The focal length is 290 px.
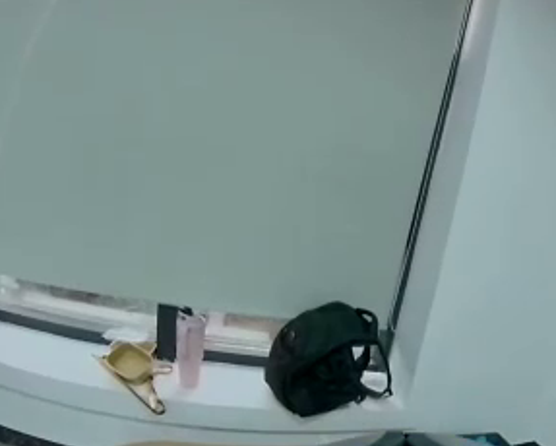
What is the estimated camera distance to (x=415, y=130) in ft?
3.693

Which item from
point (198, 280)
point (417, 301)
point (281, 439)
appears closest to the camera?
point (281, 439)

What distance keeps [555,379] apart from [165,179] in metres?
1.968

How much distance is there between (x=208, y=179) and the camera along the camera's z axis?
3.600 feet

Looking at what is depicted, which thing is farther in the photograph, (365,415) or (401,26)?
(401,26)

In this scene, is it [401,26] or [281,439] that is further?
[401,26]

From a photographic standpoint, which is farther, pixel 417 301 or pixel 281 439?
pixel 417 301

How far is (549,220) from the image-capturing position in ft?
2.919

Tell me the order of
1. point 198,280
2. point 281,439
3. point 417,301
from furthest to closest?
point 198,280, point 417,301, point 281,439

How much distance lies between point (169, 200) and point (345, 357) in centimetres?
80.2

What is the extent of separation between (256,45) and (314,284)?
3.002ft

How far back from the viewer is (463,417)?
863 millimetres

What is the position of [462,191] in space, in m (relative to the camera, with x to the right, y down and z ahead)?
(0.614, -0.139, 0.889)

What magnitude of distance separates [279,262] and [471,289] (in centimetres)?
72.4

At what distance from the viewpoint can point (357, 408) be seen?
2.914 ft

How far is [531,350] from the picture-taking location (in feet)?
2.864

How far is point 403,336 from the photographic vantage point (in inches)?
40.30

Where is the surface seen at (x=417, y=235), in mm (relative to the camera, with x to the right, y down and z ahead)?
(557, 35, 1110)

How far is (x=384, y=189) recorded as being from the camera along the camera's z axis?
112.1cm

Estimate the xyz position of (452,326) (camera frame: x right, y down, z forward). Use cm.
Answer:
(61.2, 36.4, 87.5)

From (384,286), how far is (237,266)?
0.579 meters

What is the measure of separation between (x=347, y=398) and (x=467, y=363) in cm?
50.7

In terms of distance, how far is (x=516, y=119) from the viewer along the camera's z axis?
0.898 m
